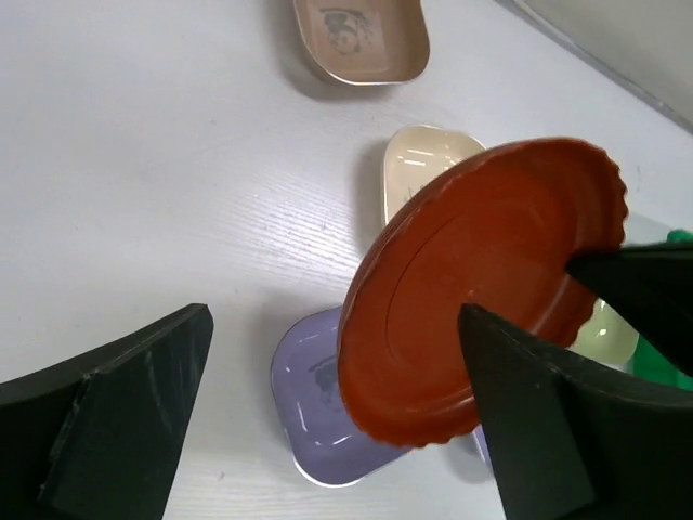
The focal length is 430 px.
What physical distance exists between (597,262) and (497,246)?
62mm

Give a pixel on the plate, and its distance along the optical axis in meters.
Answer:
[476, 282], 0.216 meters

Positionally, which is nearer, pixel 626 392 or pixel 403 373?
pixel 626 392

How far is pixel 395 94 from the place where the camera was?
447mm

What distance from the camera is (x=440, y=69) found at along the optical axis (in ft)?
1.57

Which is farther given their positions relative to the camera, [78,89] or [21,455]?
[78,89]

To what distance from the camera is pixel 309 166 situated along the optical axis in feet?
1.30

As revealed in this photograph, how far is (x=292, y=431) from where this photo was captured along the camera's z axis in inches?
14.10

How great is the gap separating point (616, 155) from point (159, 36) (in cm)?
60.2

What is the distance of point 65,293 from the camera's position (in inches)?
11.87

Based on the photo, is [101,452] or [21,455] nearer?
[21,455]

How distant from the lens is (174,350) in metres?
0.12

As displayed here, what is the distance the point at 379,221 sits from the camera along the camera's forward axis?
42.2 cm

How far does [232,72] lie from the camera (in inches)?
14.66

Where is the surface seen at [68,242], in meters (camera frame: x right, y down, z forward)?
(-0.204, -0.017, 0.305)

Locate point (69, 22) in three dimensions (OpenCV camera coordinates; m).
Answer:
(-0.214, -0.186, 0.321)

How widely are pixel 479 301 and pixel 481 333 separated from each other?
0.10 metres
